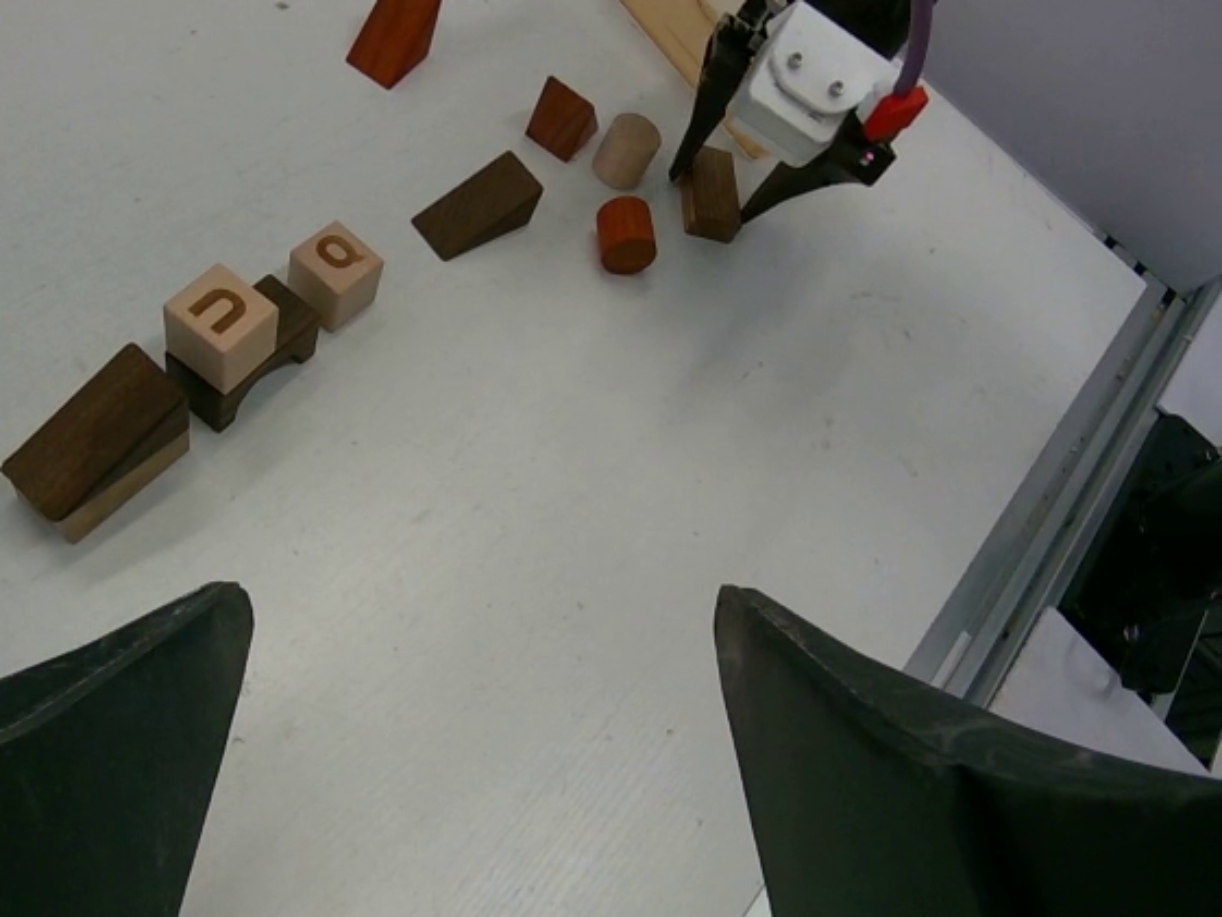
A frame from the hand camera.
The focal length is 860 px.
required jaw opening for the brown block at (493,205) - 3.2cm.
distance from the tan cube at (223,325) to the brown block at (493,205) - 17.8cm.
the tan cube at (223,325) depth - 31.3cm.
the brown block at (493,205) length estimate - 6.5cm.
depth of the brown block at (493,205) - 43.4cm.
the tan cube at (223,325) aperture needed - 3.8cm.
